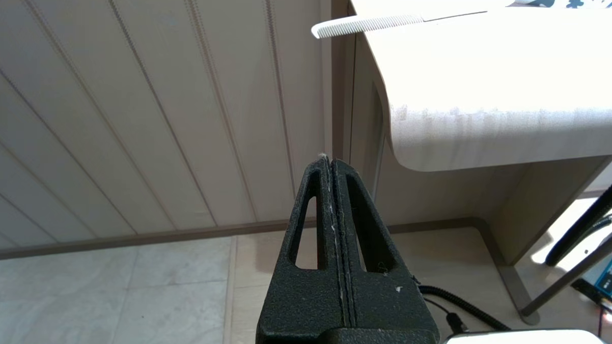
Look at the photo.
viewer distance to the comb near (366, 25): 34 centimeters
depth reading for the surface at (228, 176): 91 centimeters
the surface at (145, 72)–the comb near (366, 25) distance: 47 centimeters
the surface at (145, 72) camera range: 63 centimeters
closer: the surface at (128, 20) or the surface at (0, 209): The surface at (128, 20)
the surface at (463, 216) camera depth: 113 centimeters
the surface at (0, 209) ↔ the surface at (463, 216) distance: 143 centimeters
